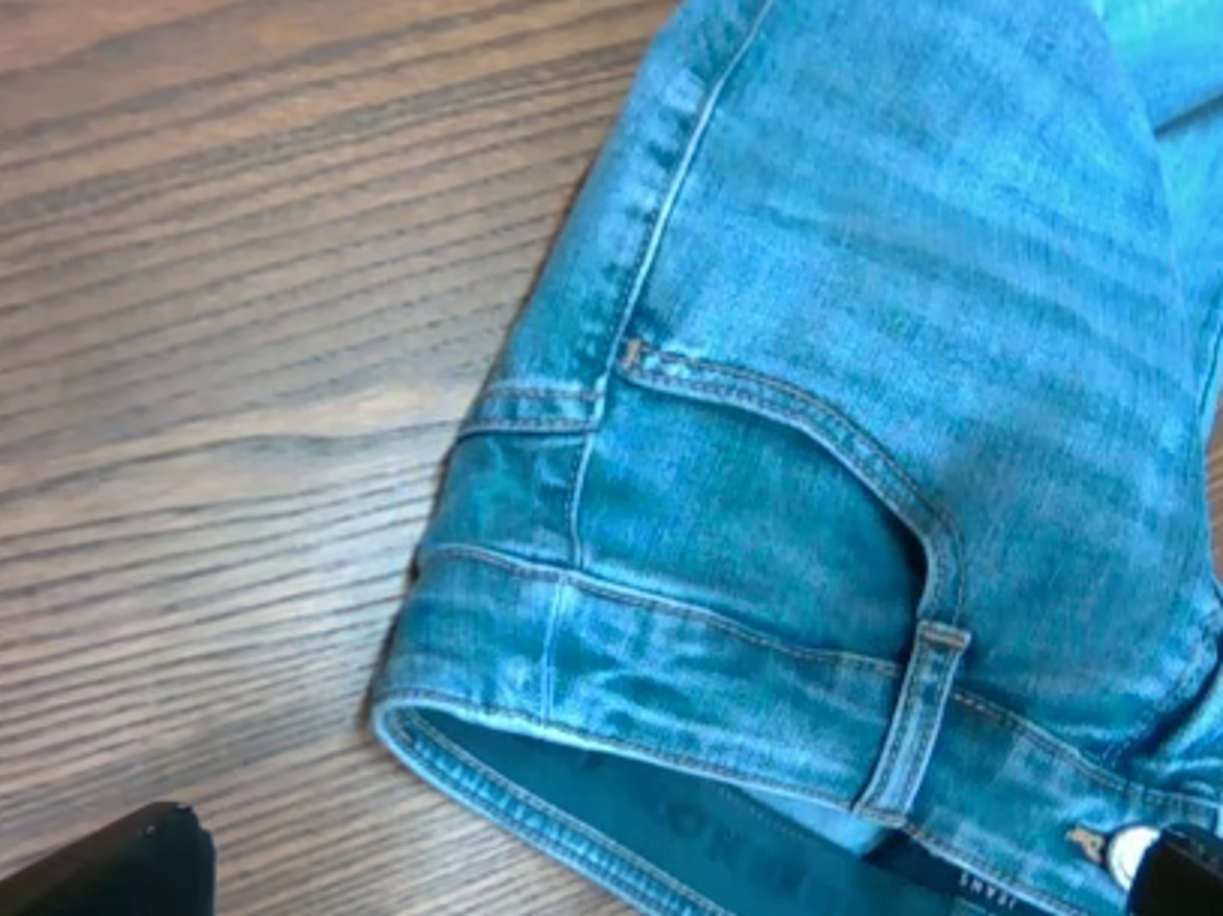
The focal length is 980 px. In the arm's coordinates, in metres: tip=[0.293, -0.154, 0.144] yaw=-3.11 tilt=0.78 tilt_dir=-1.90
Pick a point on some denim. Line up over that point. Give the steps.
Denim: at (812, 659)
Spot straight below the gripper: (465, 808)
Offset right in the image ≈ 0.076 m
Offset up in the image ≈ 0.036 m
Image right, in the arm's axes = (cos(yaw), sin(yaw)) = (cos(-3.11), sin(-3.11)) = (-1.000, -0.032)
Image up, in the arm's axes = (-sin(yaw), cos(yaw)) = (0.032, -1.000)
Move = offset right * image right + offset up * image up = 0.076 * (-1.000, -0.032) + 0.036 * (0.032, -1.000) = (-0.075, -0.038) m
Target = tip + move = (0.293, -0.154) + (-0.075, -0.038) = (0.218, -0.192) m
Length of the move = sqrt((-0.075)^2 + (-0.038)^2) = 0.084 m
Already lined up (within 0.02 m)? 0.084 >= 0.02, so no
